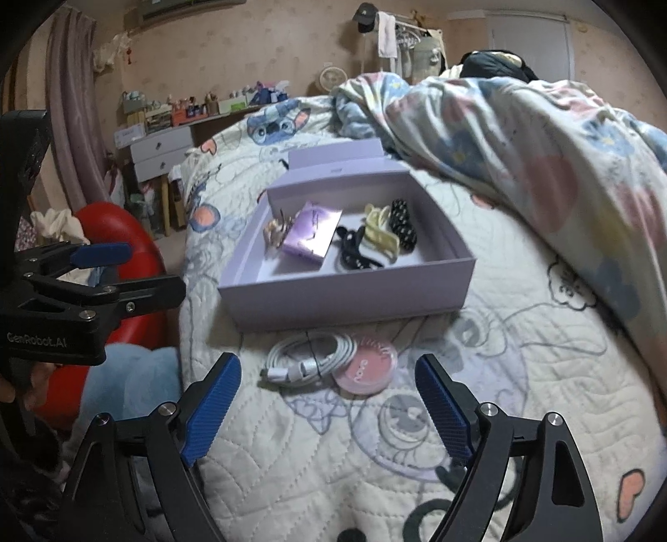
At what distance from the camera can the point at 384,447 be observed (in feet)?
0.49

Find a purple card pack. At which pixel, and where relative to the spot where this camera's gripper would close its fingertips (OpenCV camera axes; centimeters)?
(313,232), offset (-1.9, -9.8, 16.9)

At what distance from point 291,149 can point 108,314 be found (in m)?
0.71

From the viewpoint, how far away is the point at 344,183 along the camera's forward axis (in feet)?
1.18

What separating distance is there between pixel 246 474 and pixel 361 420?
0.305ft

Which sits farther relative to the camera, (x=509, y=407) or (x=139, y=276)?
(x=139, y=276)

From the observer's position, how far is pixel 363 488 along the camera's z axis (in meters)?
0.13

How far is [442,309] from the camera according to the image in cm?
22.0

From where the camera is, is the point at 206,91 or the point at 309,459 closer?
the point at 309,459

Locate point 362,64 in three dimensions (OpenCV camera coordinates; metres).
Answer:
(0.256, -1.673, 1.410)

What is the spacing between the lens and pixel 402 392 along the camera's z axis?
0.18m

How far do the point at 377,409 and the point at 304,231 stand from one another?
0.686 feet

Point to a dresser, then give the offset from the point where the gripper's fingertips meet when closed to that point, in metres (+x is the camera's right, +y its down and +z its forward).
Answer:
(163, 150), offset (-0.966, -0.817, 0.988)

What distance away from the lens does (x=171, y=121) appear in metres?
1.27

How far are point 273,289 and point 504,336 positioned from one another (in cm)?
21.8

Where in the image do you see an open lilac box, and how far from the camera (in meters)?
(346, 304), 0.215 meters

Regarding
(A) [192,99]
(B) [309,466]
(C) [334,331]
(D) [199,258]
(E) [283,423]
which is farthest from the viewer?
(A) [192,99]

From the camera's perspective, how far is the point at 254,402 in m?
0.18

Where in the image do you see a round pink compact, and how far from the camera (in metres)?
(365,367), 0.197 metres

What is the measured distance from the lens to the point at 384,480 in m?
0.13

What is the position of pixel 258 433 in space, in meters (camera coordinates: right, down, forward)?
(-0.051, 0.108, 0.159)

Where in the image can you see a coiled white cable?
[309,361]
